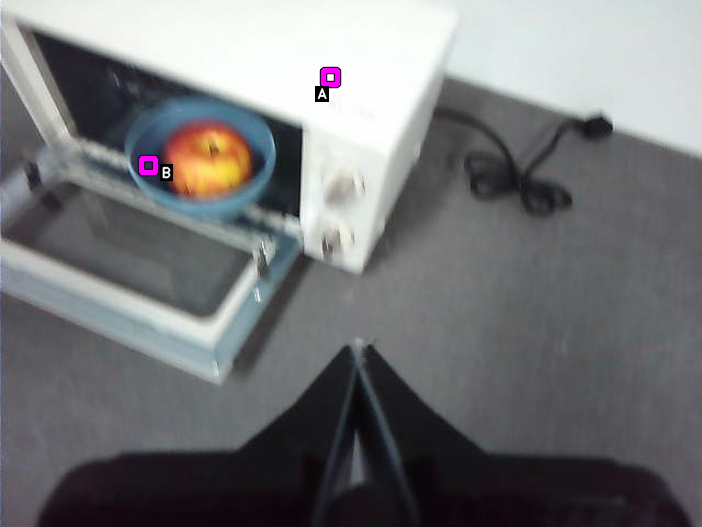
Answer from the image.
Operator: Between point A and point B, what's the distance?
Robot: 169 millimetres
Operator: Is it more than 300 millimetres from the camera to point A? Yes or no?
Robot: Yes
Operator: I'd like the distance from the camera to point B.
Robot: 414 millimetres
